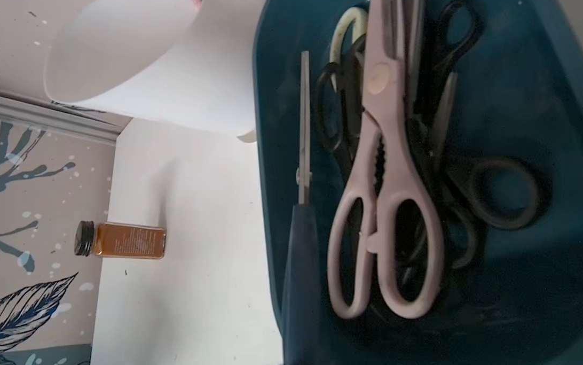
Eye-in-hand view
Of the blue-handled scissors seen at (301, 248) and the point at (487, 146), which lies nearer to the camera?

the blue-handled scissors seen at (301, 248)

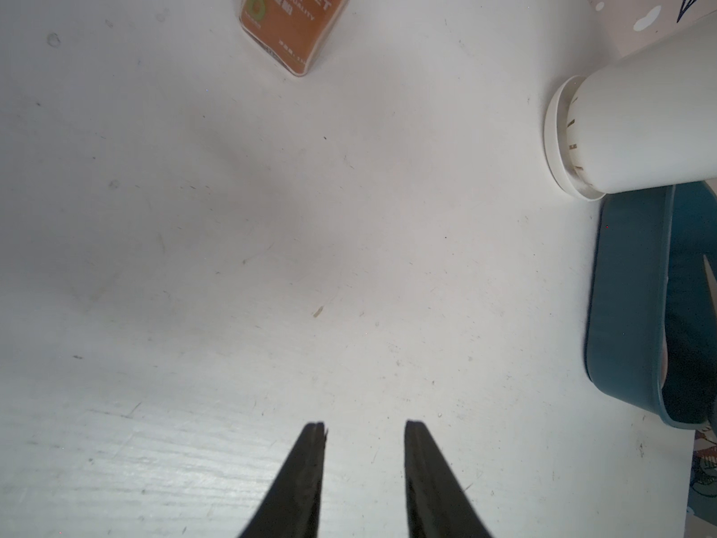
Of the tabletop seen at (174, 232) and the point at (680, 93), which lies nearer to the camera?

the tabletop seen at (174, 232)

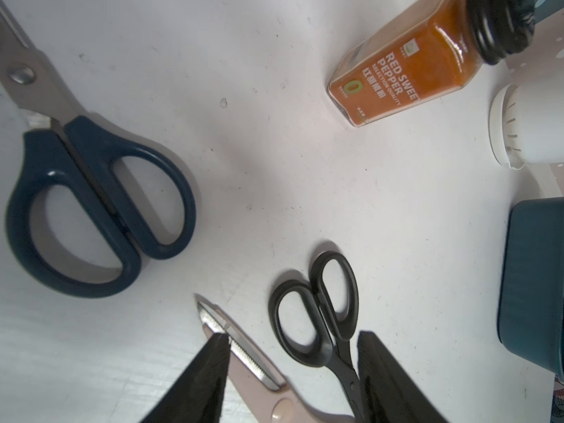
Of the point at (79, 222) and the black handles seen at (317, 311), which lies nearer to the camera?

the point at (79, 222)

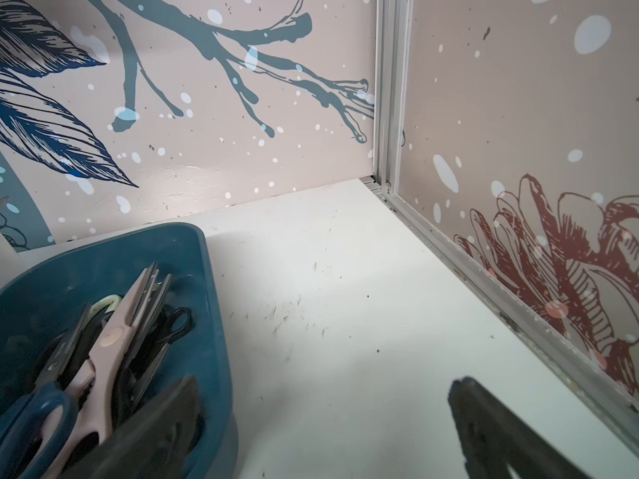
Of the point at (537, 214) and the point at (136, 444), which lies nearer to the camera?

the point at (136, 444)

